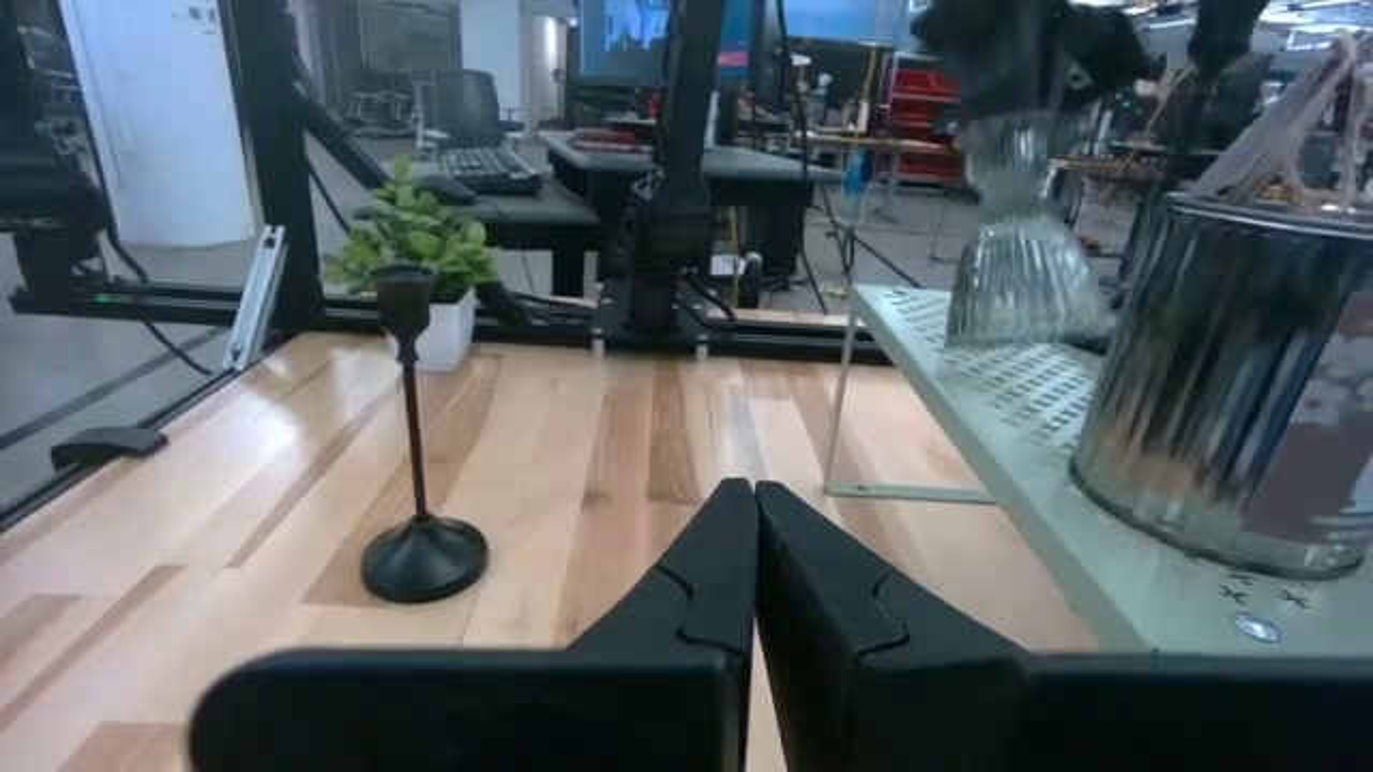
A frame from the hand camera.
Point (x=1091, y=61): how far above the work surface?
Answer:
29.1cm
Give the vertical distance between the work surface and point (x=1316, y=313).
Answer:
22.8cm
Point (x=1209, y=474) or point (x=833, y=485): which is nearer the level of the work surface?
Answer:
point (x=833, y=485)
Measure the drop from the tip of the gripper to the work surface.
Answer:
20.5cm
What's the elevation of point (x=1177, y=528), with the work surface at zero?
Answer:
16.5cm
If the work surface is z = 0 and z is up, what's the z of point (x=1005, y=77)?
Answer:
27.8cm
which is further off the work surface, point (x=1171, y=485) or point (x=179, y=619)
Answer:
point (x=1171, y=485)
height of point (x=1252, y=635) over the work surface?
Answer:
16.0cm
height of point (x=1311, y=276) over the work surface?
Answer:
23.6cm
